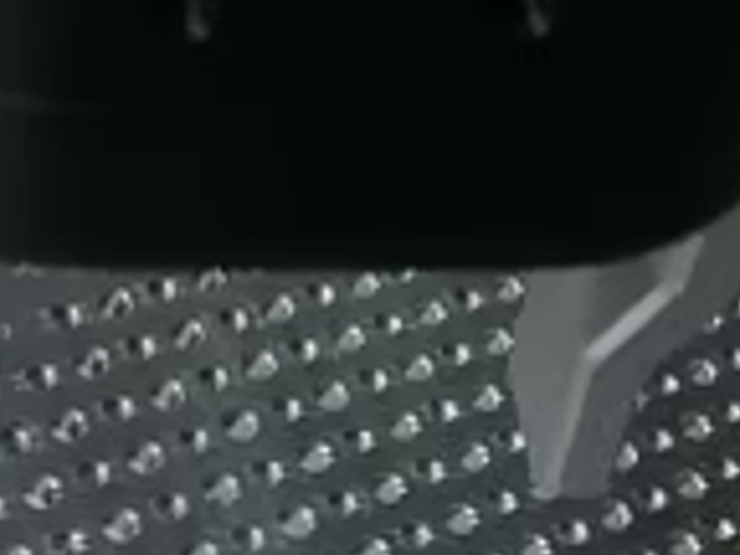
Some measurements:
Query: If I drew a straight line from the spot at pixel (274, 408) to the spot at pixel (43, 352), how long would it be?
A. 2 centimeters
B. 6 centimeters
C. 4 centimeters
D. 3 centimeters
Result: B
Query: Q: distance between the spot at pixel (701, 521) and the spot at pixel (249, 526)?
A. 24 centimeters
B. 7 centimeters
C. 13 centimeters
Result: C
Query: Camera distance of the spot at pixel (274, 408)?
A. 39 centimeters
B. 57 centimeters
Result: A
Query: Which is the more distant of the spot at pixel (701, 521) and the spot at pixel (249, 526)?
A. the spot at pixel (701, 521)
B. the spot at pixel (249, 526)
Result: A
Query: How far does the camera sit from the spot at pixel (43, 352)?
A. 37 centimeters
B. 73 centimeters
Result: A
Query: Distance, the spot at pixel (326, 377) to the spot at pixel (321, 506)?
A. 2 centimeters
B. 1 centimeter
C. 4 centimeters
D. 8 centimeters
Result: C
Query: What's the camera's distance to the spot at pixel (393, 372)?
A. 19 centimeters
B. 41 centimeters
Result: B
